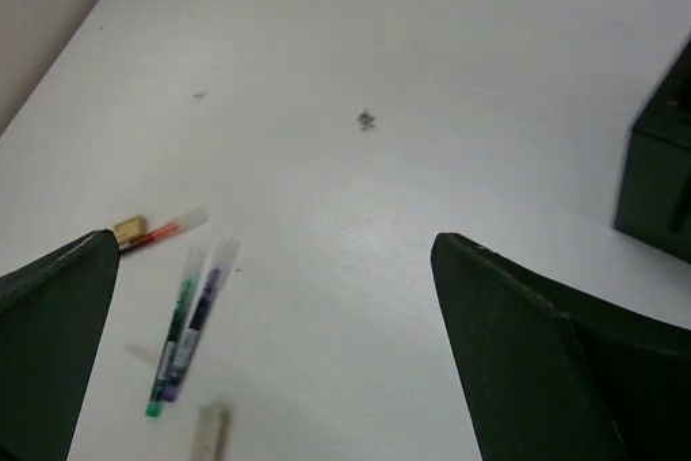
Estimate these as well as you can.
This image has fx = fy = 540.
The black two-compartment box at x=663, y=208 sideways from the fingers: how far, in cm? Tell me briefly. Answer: For the black two-compartment box: 21.0 cm to the right.
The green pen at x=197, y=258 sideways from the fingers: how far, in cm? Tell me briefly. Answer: For the green pen: 6.8 cm to the left.
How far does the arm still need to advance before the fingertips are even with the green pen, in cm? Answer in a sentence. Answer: That'd be 17.0 cm.
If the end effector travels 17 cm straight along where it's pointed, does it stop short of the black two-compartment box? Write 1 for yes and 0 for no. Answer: 0
